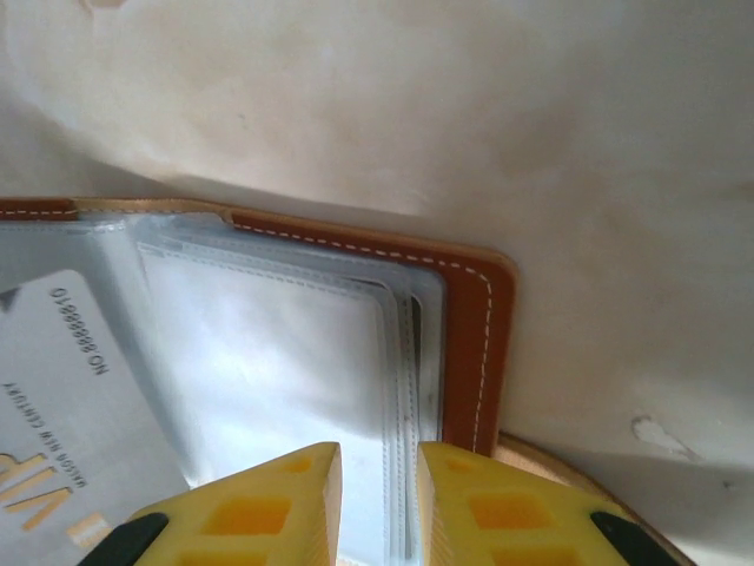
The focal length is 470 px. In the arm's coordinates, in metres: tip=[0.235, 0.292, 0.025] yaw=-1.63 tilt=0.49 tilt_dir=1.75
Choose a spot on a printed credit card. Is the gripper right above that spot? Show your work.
Printed credit card: pixel (59, 390)
Where the gripper would land: (390, 446)
Offset right in the picture ≈ -0.072 m
Offset up in the picture ≈ 0.005 m
Picture right, in the arm's axes = (cos(yaw), sin(yaw)) = (cos(-1.63), sin(-1.63)) = (-0.059, -0.998)
Picture up, in the arm's axes = (-sin(yaw), cos(yaw)) = (0.998, -0.059)
Move = offset right · picture right + offset up · picture up = -0.072 · (-0.059, -0.998) + 0.005 · (0.998, -0.059) = (0.009, 0.072) m
New position = tip + move = (0.235, 0.292) + (0.009, 0.072) = (0.244, 0.364) m
Length of the move = √(0.009² + 0.072²) = 0.073 m
Lined up (within 0.02 m)? 0.073 ≥ 0.02, so no
